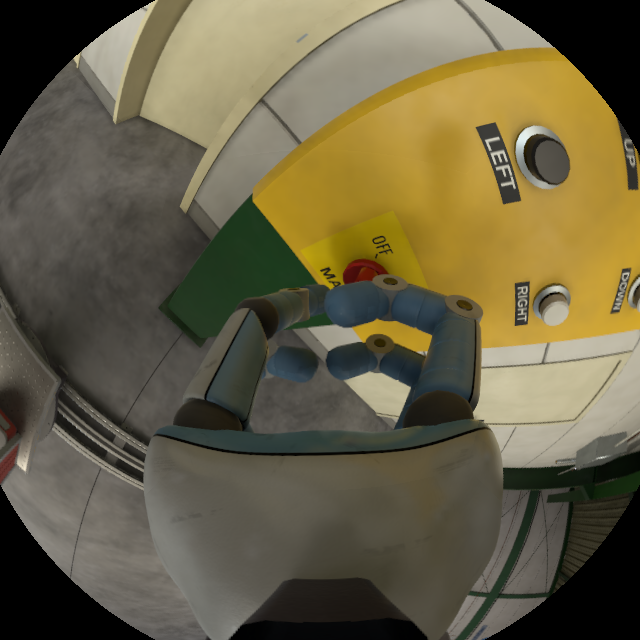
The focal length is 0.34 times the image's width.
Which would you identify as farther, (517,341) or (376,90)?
(376,90)

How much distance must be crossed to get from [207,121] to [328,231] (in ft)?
4.88

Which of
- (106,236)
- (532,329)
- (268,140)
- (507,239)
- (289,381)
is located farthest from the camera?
(289,381)

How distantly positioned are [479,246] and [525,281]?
44 millimetres

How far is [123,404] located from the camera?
65.8 cm

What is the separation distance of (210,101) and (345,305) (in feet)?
4.93

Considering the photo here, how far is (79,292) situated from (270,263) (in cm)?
104.8

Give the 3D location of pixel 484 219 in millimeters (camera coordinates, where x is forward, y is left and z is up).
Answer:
(88, -93, 57)

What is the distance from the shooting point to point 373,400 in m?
1.85

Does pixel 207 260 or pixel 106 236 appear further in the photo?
pixel 106 236

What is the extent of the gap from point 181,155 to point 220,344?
1.58 meters

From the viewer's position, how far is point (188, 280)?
50.8 cm

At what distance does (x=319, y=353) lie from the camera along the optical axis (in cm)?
154.9

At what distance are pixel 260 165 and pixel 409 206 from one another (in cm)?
74.6

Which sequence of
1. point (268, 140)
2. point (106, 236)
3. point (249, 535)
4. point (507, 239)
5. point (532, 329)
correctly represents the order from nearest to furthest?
point (249, 535), point (507, 239), point (532, 329), point (268, 140), point (106, 236)

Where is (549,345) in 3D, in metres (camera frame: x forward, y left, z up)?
(0.564, -1.012, -0.112)

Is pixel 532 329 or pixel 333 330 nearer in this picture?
pixel 532 329

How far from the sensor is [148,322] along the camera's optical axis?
31.80 inches

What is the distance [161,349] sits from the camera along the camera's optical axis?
0.84 meters

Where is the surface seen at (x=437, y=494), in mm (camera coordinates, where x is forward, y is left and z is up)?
(22, -18, -27)

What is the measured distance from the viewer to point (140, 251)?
779 millimetres

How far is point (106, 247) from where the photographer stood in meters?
0.64

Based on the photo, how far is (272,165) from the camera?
60.0cm
